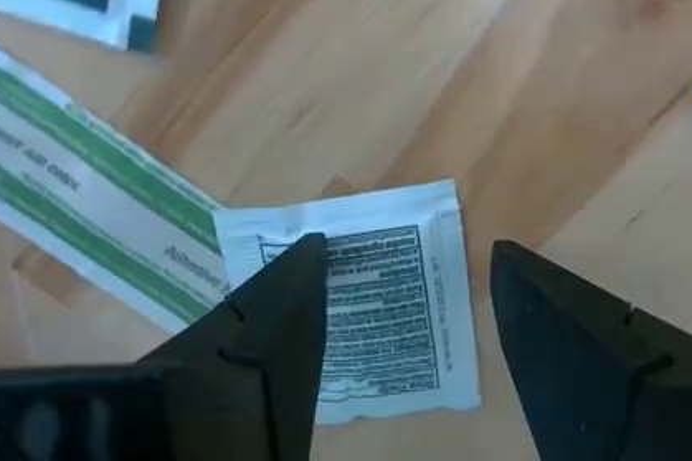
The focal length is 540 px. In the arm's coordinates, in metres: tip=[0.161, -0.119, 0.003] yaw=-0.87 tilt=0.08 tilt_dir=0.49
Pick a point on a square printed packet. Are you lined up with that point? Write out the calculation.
Square printed packet: pixel (387, 313)
Going straight down, the gripper lands at: (412, 248)
Error right in the picture ≈ -0.005 m
Error up in the picture ≈ -0.017 m
Picture right, in the arm's axes = (cos(yaw), sin(yaw)) = (cos(-0.87), sin(-0.87)) = (0.645, -0.764)
Picture up, in the arm's axes = (-sin(yaw), cos(yaw)) = (0.764, 0.645)
Move = error right × picture right + error up × picture up = -0.005 × (0.645, -0.764) + (-0.017) × (0.764, 0.645) = (-0.016, -0.007) m
New position = tip + move = (0.161, -0.119) + (-0.016, -0.007) = (0.145, -0.126) m
Distance to move = √((-0.016)² + (-0.007)²) = 0.017 m
Lined up (within 0.02 m)? 0.017 < 0.02, so yes
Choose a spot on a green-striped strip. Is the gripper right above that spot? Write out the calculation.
Green-striped strip: pixel (81, 189)
Going straight down, the gripper lands at: (412, 248)
Error right in the picture ≈ -0.073 m
Error up in the picture ≈ 0.012 m
Picture right, in the arm's axes = (cos(yaw), sin(yaw)) = (cos(-0.87), sin(-0.87)) = (0.645, -0.764)
Picture up, in the arm's axes = (-sin(yaw), cos(yaw)) = (0.764, 0.645)
Move = error right × picture right + error up × picture up = -0.073 × (0.645, -0.764) + 0.012 × (0.764, 0.645) = (-0.038, 0.064) m
New position = tip + move = (0.161, -0.119) + (-0.038, 0.064) = (0.123, -0.055) m
Distance to move = √((-0.038)² + 0.064²) = 0.074 m
Lined up (within 0.02 m)? 0.074 ≥ 0.02, so no
